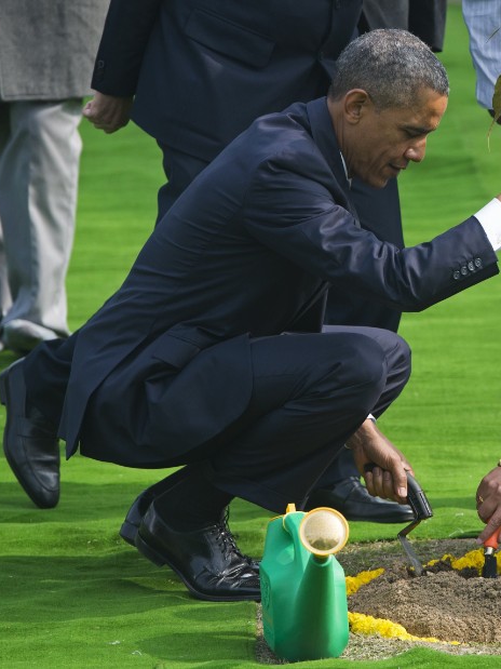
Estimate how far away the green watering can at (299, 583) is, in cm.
560.9
